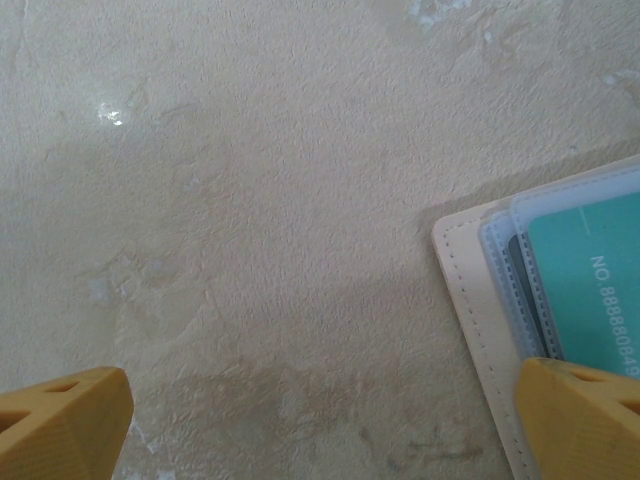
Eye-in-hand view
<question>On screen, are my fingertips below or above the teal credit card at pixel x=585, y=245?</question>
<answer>below</answer>
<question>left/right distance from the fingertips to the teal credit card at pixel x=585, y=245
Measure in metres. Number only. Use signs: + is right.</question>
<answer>0.06</answer>
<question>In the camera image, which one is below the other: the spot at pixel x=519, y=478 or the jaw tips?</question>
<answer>the spot at pixel x=519, y=478</answer>
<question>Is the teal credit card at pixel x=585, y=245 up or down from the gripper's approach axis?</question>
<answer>up</answer>
